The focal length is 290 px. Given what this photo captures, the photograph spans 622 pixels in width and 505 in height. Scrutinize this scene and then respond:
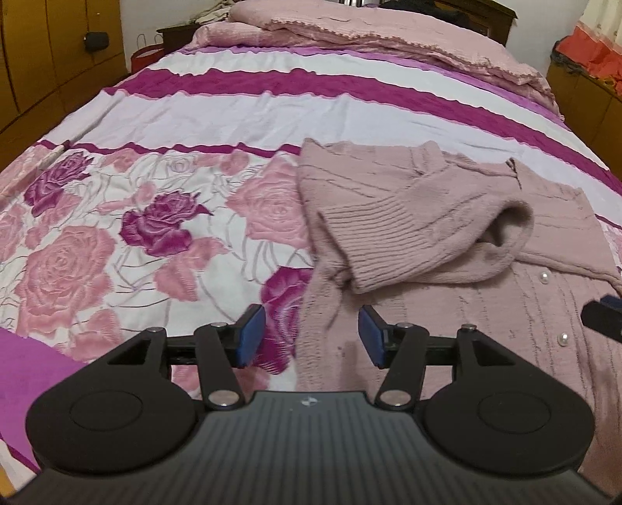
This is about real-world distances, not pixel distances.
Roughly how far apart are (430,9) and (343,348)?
1894 millimetres

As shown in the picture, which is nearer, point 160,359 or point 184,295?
point 160,359

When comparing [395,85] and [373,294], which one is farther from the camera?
[395,85]

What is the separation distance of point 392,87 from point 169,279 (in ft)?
2.01

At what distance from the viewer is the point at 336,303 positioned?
0.20 m

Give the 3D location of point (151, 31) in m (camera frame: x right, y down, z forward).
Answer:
(-1.289, -1.716, 1.609)

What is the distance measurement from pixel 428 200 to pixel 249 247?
0.16 meters

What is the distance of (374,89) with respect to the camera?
1.765ft

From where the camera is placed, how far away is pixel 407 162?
0.33 meters

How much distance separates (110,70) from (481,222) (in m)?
2.67

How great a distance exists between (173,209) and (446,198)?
255mm

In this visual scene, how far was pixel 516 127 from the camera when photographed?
21.58 inches

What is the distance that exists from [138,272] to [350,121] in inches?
13.76

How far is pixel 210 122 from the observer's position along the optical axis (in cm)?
38.0

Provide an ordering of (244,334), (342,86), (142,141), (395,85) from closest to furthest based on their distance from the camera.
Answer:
(244,334), (142,141), (342,86), (395,85)

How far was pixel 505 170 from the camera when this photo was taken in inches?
14.06

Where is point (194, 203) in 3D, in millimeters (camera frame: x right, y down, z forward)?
(-110, -38, 259)

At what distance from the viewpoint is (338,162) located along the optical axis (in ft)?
0.99

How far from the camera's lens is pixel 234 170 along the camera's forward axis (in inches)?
11.74

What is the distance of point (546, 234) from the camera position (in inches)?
10.43

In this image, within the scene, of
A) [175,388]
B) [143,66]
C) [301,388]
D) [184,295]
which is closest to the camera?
[175,388]

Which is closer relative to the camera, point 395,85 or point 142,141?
point 142,141

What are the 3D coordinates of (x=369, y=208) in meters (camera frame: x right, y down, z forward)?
(0.049, -0.029, 0.237)
